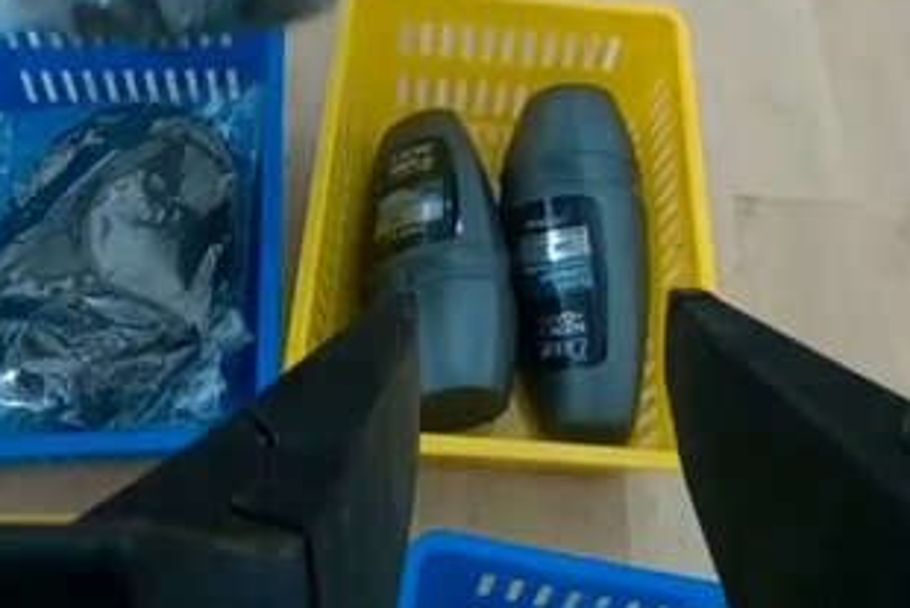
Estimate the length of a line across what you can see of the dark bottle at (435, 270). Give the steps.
Real size ≈ 4.2 cm
Opposite edges: (363, 281), (505, 261)
Size in the image = √((505 − 363)² + (281 − 261)²) = 143 px
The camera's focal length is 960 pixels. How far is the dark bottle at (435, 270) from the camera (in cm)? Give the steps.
Depth = focal length × real size ÷ size in the image = 960 × 4.2 ÷ 143 = 28.2 cm
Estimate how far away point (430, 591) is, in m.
0.227
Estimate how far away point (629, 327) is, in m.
0.280
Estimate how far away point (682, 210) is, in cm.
28.2
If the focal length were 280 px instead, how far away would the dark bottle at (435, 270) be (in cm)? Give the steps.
Depth = focal length × real size ÷ size in the image = 280 × 4.2 ÷ 143 = 8.2 cm
